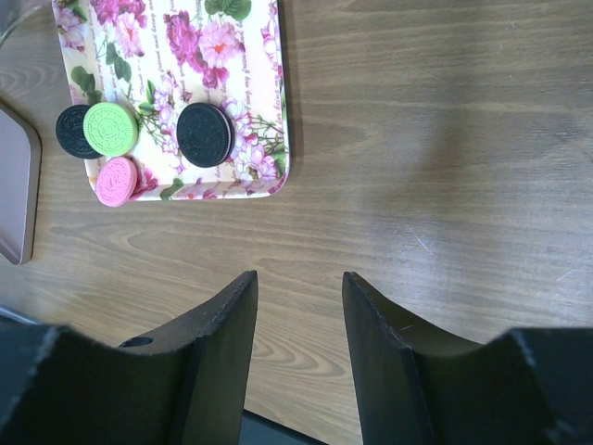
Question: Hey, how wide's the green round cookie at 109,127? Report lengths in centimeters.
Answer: 4.6 cm.

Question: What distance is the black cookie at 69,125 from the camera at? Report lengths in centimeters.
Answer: 30.7 cm.

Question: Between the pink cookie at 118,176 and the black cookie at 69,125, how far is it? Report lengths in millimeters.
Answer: 60 mm.

